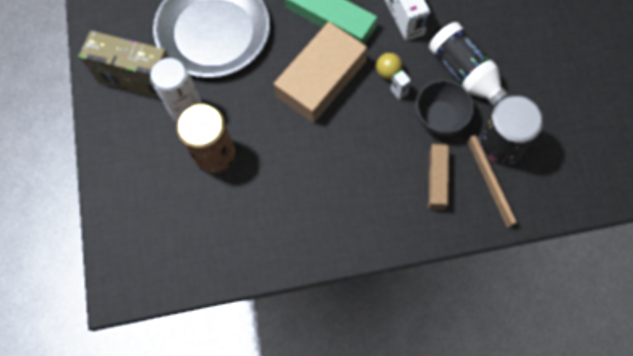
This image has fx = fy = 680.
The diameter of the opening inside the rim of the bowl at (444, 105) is 8.6 centimeters.
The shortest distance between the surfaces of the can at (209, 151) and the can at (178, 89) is 3.0 centimeters.
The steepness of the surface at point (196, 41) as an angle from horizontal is 0°.
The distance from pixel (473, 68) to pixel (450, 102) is 7.1 centimeters.
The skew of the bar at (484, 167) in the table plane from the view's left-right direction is 70°.
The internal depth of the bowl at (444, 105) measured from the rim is 4.3 centimeters.
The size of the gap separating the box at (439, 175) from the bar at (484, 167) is 4.2 centimeters.
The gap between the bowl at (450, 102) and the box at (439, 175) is 1.7 centimeters.
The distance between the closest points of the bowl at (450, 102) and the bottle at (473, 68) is 0.9 centimeters.
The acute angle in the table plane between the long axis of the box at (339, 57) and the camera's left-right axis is 52°.
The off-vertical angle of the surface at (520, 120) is 90°.
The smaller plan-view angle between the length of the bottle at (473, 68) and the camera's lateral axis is 54°.
